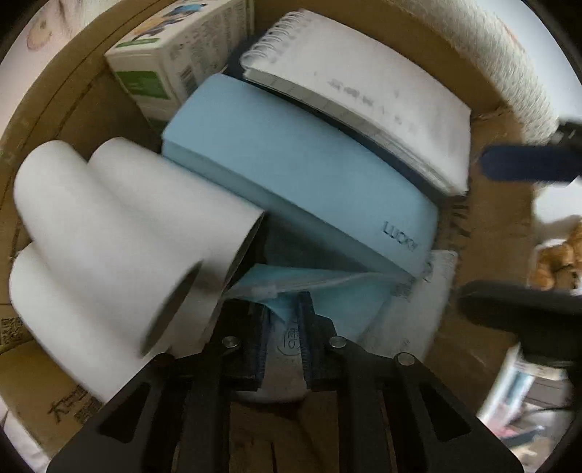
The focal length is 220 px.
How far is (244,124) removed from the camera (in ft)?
0.302

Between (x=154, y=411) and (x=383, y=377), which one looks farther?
(x=383, y=377)

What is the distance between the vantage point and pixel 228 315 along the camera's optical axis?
88 millimetres

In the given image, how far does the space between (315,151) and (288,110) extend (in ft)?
0.086

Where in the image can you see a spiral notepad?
(364, 98)

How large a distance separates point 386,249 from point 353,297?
1.27 inches

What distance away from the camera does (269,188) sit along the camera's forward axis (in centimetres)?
9.2

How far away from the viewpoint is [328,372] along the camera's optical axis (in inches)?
2.53

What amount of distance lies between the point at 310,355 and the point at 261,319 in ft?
0.085

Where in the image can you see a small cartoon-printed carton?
[175,55]

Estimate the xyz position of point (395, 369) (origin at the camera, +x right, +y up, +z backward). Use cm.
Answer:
(3.7, -4.4, -6.2)

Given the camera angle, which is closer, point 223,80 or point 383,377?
point 383,377

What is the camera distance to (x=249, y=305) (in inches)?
3.74

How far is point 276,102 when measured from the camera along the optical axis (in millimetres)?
96

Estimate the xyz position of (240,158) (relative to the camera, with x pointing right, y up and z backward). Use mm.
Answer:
(-21, 36, -91)

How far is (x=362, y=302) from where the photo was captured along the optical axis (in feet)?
0.376

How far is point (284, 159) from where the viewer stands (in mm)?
94

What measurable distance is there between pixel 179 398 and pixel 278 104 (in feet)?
0.430

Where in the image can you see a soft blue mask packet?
(327, 291)

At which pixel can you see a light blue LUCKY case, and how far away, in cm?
(291,175), 9.4 cm

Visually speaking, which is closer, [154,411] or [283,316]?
[154,411]
